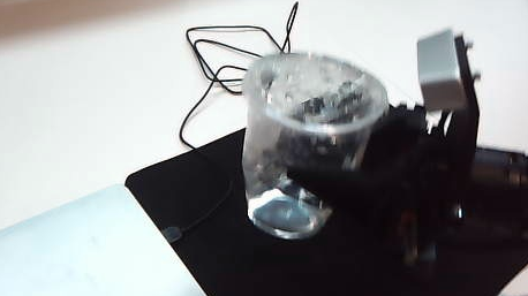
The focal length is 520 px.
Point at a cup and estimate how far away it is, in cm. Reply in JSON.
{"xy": [315, 106], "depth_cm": 33.3}
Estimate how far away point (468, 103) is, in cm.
32.3
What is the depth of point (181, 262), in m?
0.448
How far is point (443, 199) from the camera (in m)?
0.349
